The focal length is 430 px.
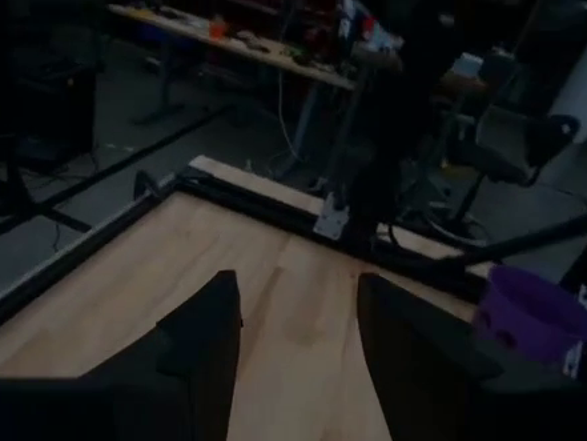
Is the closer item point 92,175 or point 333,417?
point 333,417

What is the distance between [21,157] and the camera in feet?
7.34

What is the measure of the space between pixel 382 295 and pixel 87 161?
2.85 meters

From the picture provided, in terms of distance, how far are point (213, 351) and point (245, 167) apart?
3036 mm

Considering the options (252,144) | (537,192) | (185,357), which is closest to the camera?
(185,357)

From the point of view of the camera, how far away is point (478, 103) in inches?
116.57

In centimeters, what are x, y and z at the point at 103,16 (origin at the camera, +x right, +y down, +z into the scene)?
(-169.4, -181.5, 371.3)

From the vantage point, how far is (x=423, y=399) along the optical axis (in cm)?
7.4

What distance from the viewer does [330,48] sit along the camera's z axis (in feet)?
9.98

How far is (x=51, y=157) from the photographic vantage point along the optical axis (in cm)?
236.9

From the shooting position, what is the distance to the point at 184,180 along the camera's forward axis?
0.86m

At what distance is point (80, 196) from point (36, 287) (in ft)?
6.37

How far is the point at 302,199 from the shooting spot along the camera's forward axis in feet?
3.14

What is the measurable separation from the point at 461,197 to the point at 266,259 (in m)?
2.96

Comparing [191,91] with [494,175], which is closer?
[494,175]

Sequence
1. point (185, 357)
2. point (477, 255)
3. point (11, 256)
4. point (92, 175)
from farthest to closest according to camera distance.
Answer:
1. point (92, 175)
2. point (11, 256)
3. point (477, 255)
4. point (185, 357)

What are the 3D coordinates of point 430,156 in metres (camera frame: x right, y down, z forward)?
(0.967, -0.453, 3.124)

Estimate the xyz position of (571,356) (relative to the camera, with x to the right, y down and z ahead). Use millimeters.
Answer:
(437, 214, 702)

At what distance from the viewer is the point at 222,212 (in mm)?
824

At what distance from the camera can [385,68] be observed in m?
2.56

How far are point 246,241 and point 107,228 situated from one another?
9.24 inches

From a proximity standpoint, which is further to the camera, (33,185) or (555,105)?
(555,105)

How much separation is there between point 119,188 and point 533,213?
315.5 centimetres
